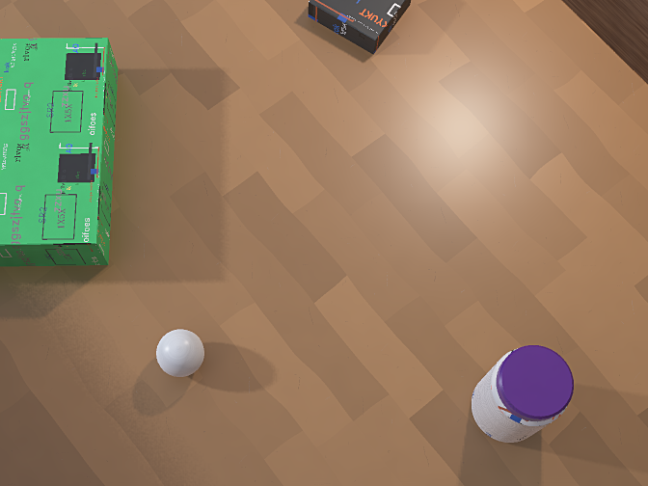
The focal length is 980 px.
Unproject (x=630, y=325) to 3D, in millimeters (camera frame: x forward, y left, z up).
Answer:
(926, -287, -77)

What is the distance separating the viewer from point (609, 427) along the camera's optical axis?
89.2 cm

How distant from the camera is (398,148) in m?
0.979

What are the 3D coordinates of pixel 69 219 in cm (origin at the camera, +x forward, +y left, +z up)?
(87.5, 22.8, 2.1)

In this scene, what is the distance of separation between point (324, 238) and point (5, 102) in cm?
32.7

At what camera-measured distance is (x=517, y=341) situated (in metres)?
0.916

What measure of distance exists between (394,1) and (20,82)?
38.0cm

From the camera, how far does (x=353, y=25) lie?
0.992 meters

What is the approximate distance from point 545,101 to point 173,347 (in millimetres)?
452

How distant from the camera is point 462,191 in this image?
96.5cm

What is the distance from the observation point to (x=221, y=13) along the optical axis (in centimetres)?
102.3

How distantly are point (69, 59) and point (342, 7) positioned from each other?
0.278 m

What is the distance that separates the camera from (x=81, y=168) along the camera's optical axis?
0.892 meters

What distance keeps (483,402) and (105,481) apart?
337mm

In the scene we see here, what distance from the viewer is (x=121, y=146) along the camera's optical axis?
0.968m

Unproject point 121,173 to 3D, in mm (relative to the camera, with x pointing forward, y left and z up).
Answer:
(958, 199, 69)

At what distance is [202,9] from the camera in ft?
3.361
